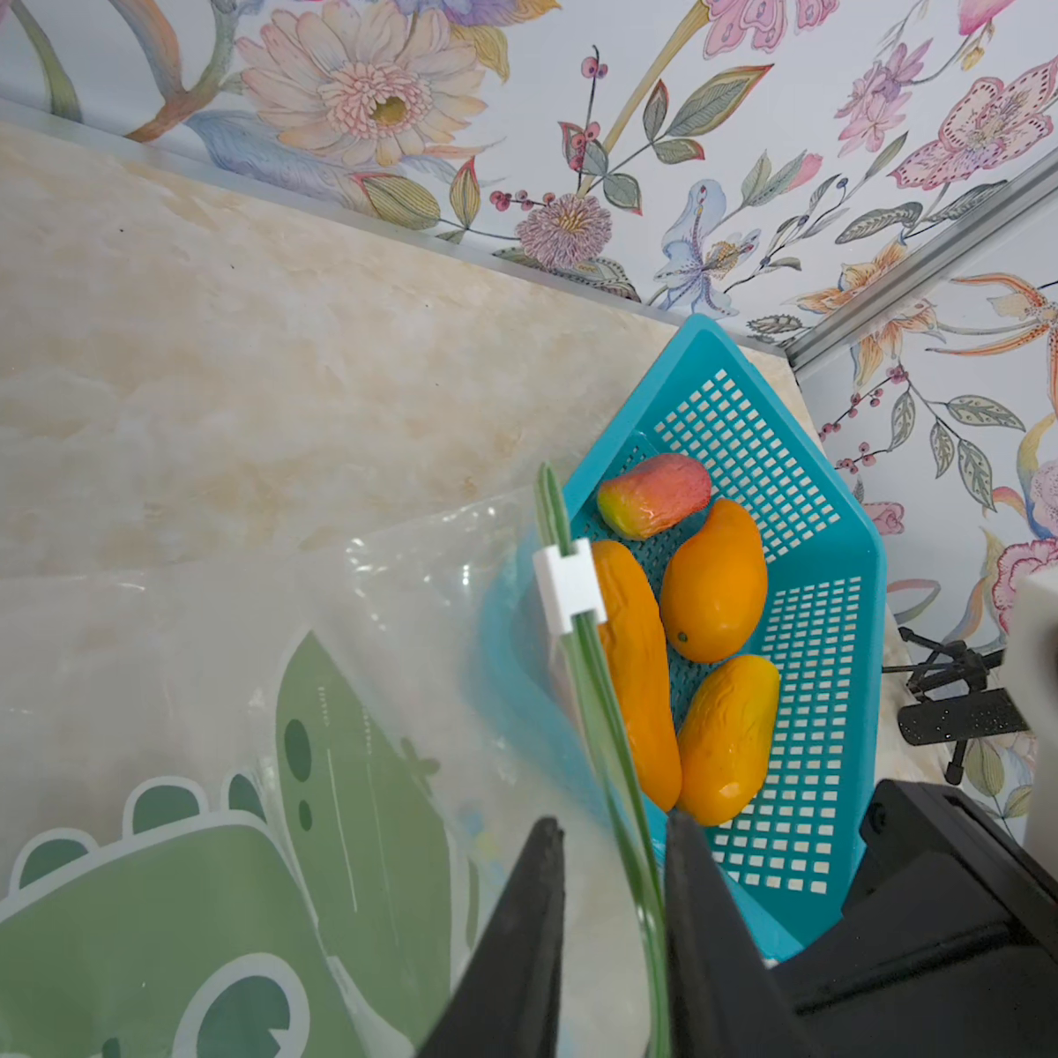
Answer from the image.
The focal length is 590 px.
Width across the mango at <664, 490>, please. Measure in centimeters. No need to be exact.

5

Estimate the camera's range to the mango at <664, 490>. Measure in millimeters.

450

